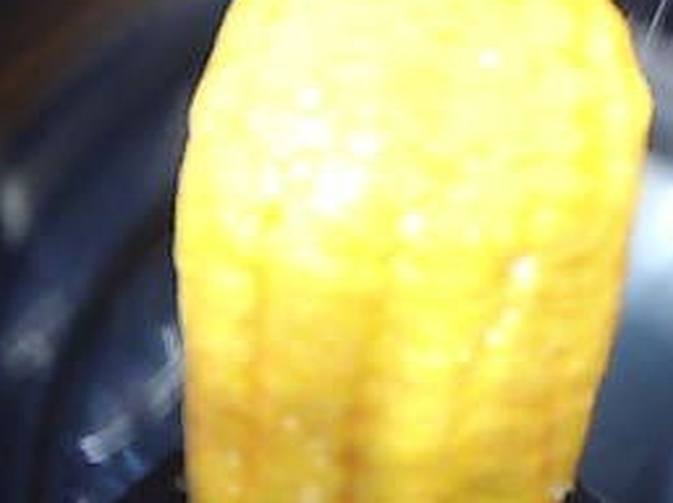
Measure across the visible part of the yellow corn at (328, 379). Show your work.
True size ≈ 3.6 cm
Edges: (185, 357), (589, 419)
Size in the image = sqrt((589 - 185)^2 + (419 - 357)^2) = 409 px
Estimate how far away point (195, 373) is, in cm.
10.1
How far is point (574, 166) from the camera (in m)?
0.091
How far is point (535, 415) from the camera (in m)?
0.099
